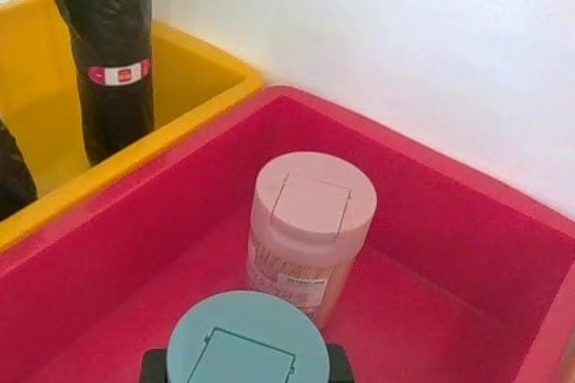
Q1. Quick one: is the pink lid at (313, 218) under 10 cm wide? Write 1 for yes and 0 for no.
A1. 1

Q2. Now determine: the grey-blue lid at (247, 362) or the pink lid at (313, 218), which is farther from the camera? Reply in plain English.
A2. The pink lid is the more distant one.

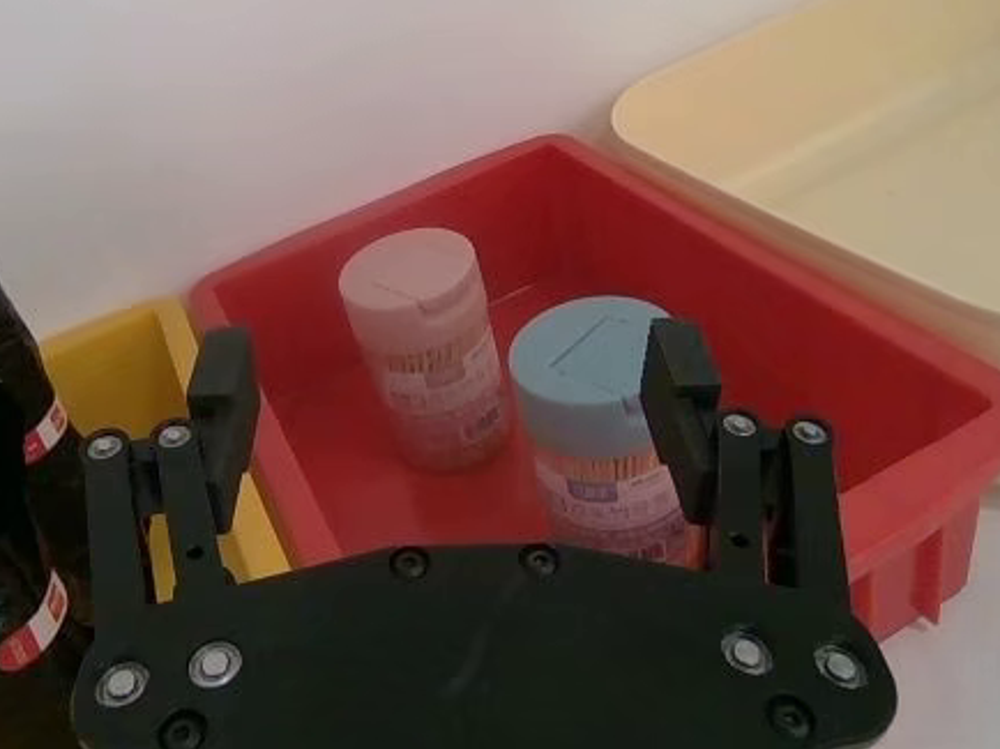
Q3. Quick one: is the pink-lidded jar under 8.1 cm wide? Write 1 for yes and 0 for no.
A3. 1

Q4. Now determine: the pink-lidded jar or the grey-blue lid, which is farther from the camera? Reply in plain English.
A4. The pink-lidded jar is the more distant one.

